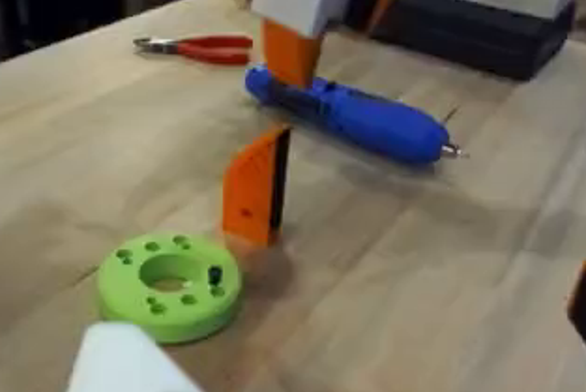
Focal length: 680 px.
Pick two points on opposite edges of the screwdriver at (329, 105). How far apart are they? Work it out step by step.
Physical size ≈ 21.5 cm
Edges: (248, 75), (460, 154)
Apparent size = sqrt((460 - 248)^2 + (154 - 75)^2) = 226 px
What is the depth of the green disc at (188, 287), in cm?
40.7
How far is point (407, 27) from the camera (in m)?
0.810
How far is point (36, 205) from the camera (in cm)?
50.9
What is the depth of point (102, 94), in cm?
67.1
